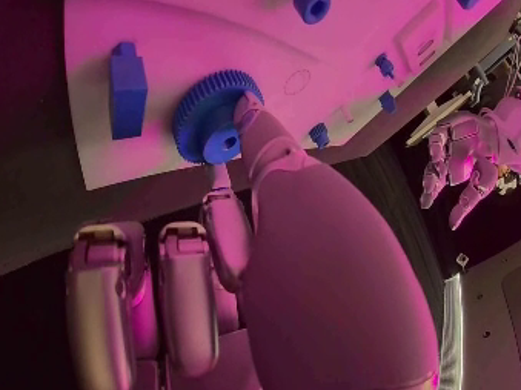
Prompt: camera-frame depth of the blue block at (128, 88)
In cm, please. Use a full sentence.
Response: Looking through the camera, the blue block at (128, 88) is about 5.9cm away.

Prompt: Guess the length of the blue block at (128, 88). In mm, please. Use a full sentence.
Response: Along its longest axis, the blue block at (128, 88) measures 33mm.

